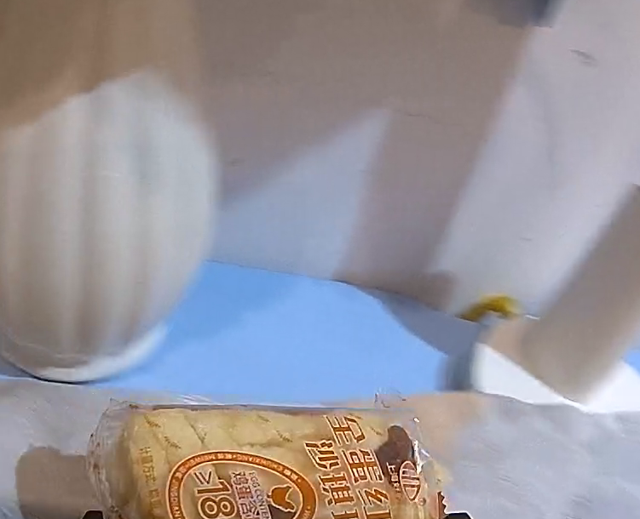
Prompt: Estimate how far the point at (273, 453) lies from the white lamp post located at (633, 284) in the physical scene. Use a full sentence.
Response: Between the white lamp post located at (633, 284) and the point at (273, 453), the distance is 6.9 in.

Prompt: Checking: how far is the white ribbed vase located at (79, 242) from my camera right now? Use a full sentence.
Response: The camera depth at the white ribbed vase located at (79, 242) is 5.0 in.

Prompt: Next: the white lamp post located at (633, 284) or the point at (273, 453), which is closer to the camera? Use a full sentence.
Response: From the camera's viewpoint, the closer of the white lamp post located at (633, 284) and the point at (273, 453) is the point at (273, 453).

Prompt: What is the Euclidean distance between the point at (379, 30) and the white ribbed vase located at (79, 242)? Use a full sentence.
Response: Going straight from the point at (379, 30) to the white ribbed vase located at (79, 242) covers 5.7 in.

